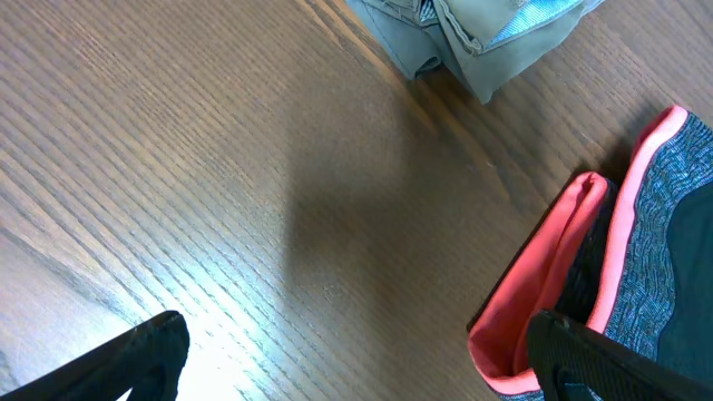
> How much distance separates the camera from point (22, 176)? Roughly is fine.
7 in.
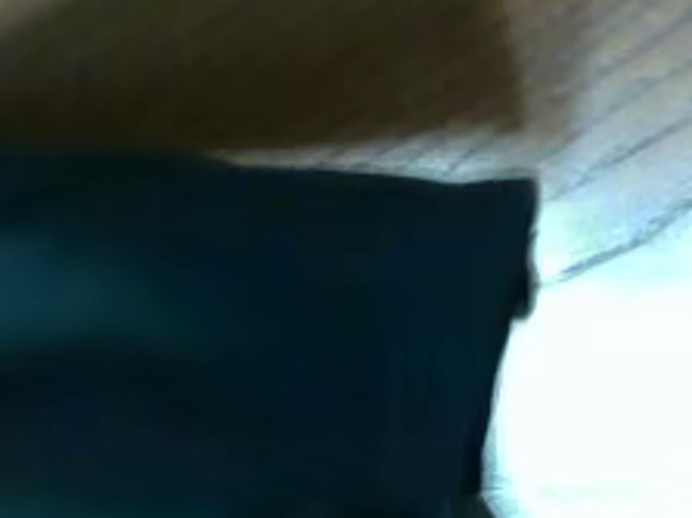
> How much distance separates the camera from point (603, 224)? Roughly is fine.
8 in.
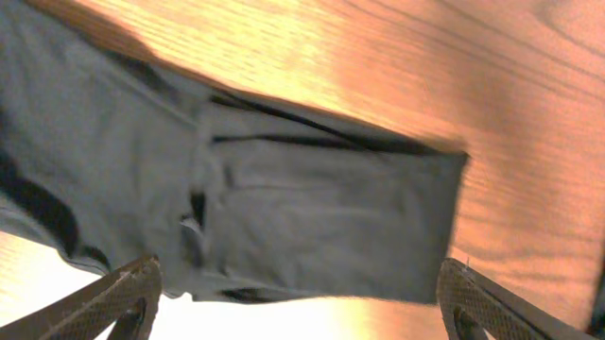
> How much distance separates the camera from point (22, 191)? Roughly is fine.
11 in.
